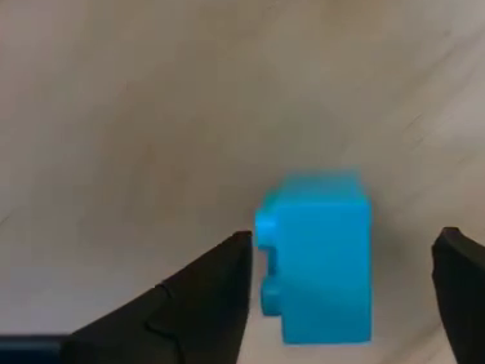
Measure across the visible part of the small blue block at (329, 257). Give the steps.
True span ≈ 2.1 cm
Opposite edges: (269, 259), (369, 257)
Apparent span = √((369 − 269)² + (259 − 257)²) = 100 px
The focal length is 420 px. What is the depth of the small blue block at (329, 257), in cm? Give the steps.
Depth = focal length × true span ÷ apparent span = 420 × 2.1 ÷ 100 = 8.8 cm
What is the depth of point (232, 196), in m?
0.114
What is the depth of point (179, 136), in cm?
11.1
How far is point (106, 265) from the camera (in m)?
0.119
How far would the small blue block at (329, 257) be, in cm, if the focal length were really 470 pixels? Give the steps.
Depth = focal length × true span ÷ apparent span = 470 × 2.1 ÷ 100 = 9.9 cm
